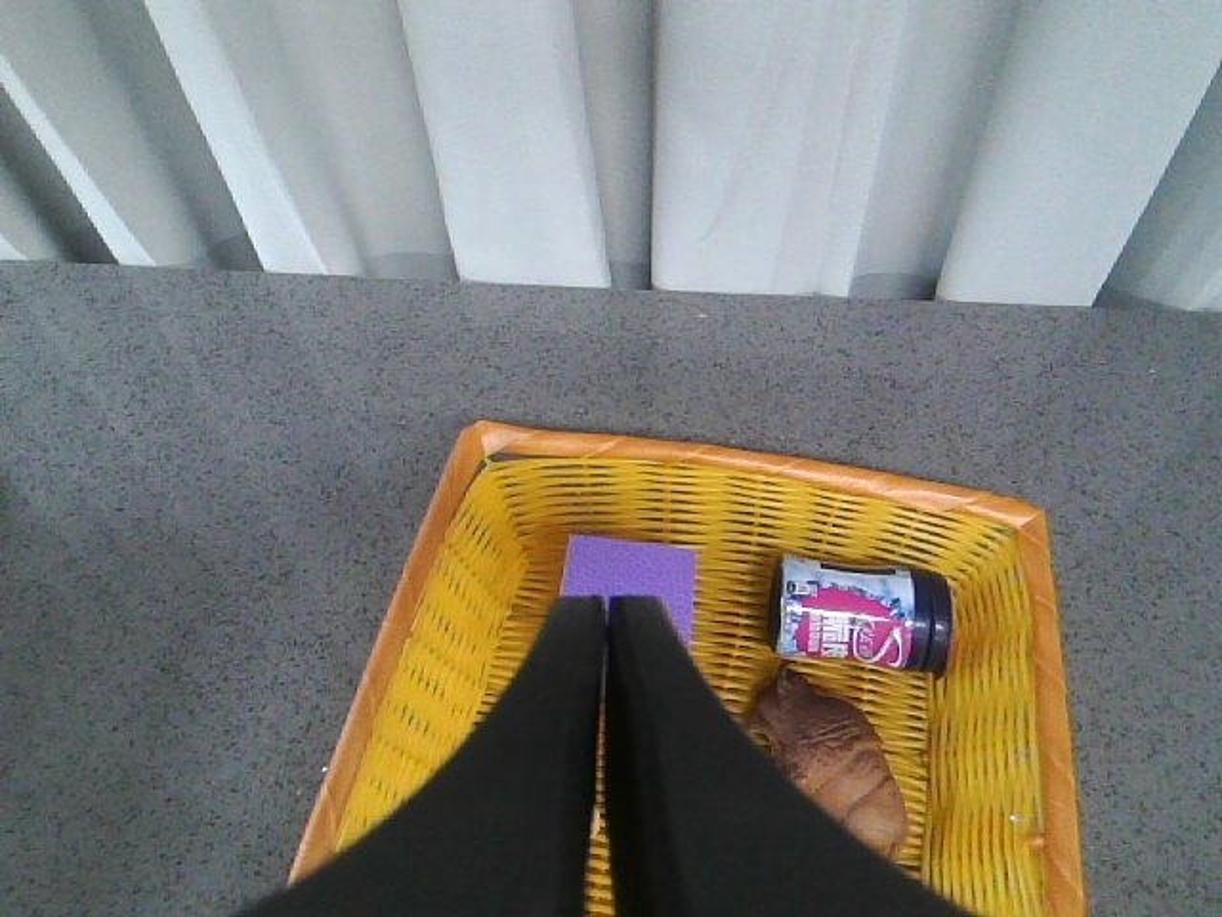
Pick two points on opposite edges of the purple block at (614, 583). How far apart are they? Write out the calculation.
Physical size ≈ 5.9 cm
Edges: (563, 576), (693, 596)
Size in the image = √((693 - 563)² + (596 - 576)²) = 132 px
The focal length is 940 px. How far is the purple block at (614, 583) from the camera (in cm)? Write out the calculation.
Depth = focal length × physical size / size in the image = 940 × 5.9 / 132 = 42.0 cm
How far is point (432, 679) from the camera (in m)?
0.42
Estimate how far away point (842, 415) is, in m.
0.55
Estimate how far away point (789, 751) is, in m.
0.42
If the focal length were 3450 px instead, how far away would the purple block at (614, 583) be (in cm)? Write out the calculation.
Depth = focal length × physical size / size in the image = 3450 × 5.9 / 132 = 154.2 cm
